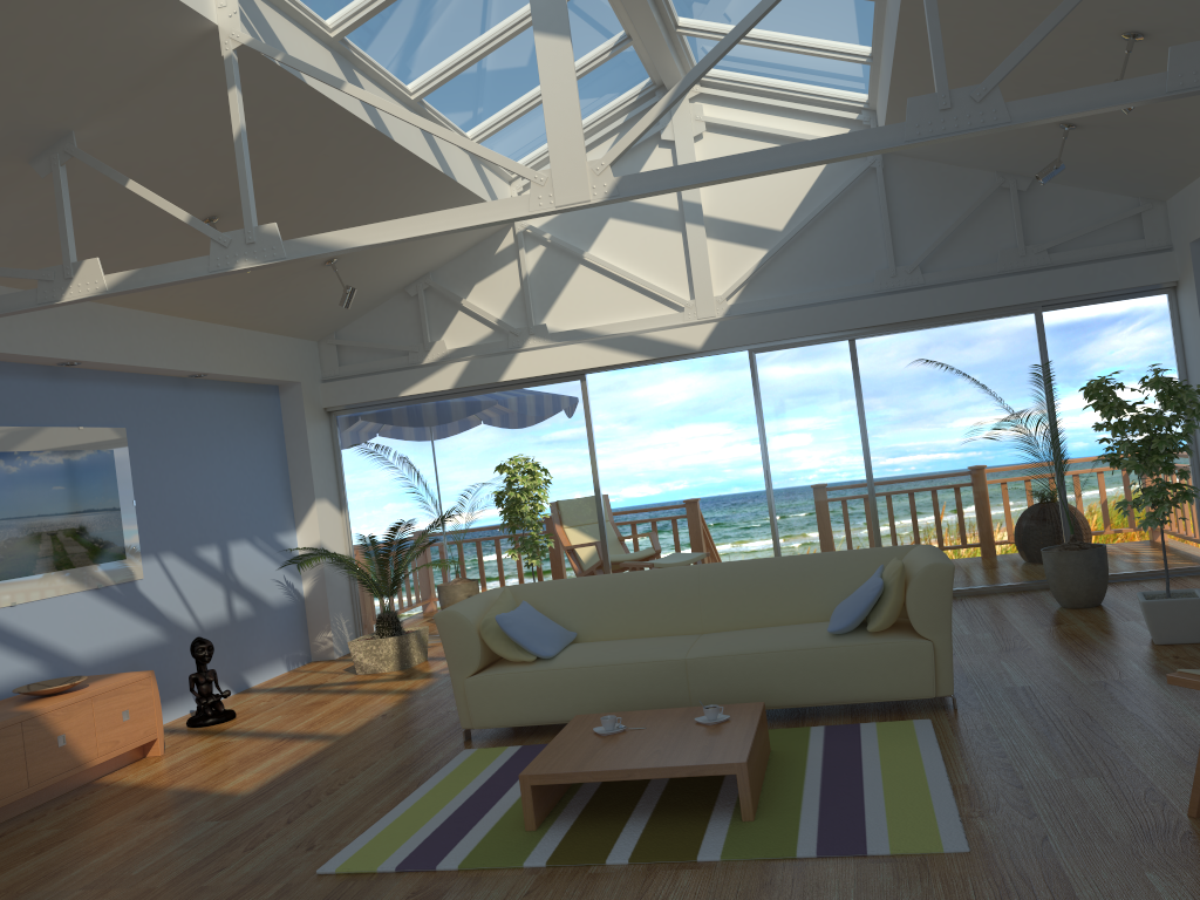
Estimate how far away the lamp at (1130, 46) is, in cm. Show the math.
Edges: (1135, 31), (1123, 112)
Physical size ≈ 37.3 cm
Apparent size = √((1135 − 1123)² + (112 − 31)²) = 82 px
Focal length ≈ 1040 px
Depth = focal length × physical size / apparent size = 1040 × 37.3 / 82 = 473.1 cm
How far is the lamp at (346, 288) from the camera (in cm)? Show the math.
Edges: (331, 258), (350, 308)
Physical size ≈ 36.5 cm
Apparent size = √((350 − 331)² + (308 − 258)²) = 53 px
Depth = focal length × physical size / apparent size = 1040 × 36.5 / 53 = 716.2 cm
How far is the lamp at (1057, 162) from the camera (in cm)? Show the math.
Edges: (1072, 123), (1042, 185)
Physical size ≈ 40.4 cm
Apparent size = √((1072 − 1042)² + (185 − 123)²) = 69 px
Depth = focal length × physical size / apparent size = 1040 × 40.4 / 69 = 608.9 cm
